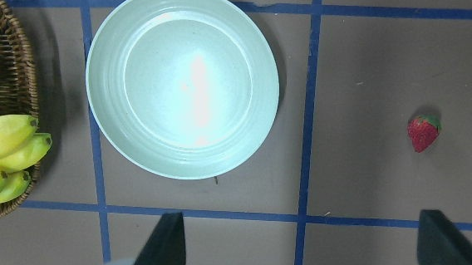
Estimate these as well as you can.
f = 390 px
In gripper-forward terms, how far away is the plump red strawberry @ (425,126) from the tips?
Around 24.1 centimetres to go.
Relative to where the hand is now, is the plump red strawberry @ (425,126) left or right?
The answer is right.
